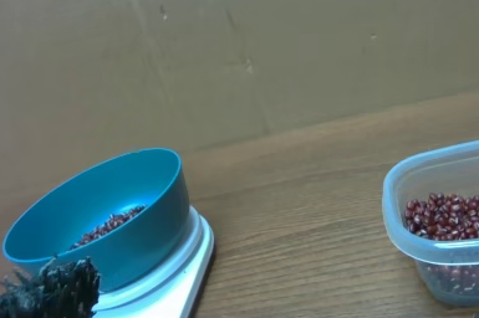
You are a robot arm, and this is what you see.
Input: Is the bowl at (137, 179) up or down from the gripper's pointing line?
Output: down
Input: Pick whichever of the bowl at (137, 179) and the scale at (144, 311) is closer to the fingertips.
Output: the scale
